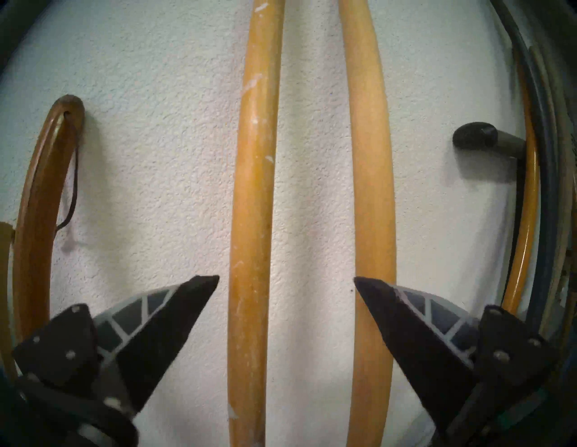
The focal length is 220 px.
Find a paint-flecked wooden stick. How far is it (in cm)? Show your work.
Pixel: (249, 280)
Edge pixels: (232, 222), (271, 224)
Span in pixels = sqrt((271 - 232)^2 + (224 - 222)^2) = 39 px
Actual span: about 2.0 cm
Depth = focal length * actual span / span in pixels = 220 * 2.0 / 39 = 11.3 cm
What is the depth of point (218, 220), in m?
0.199
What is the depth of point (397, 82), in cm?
22.8
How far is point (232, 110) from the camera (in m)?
0.186
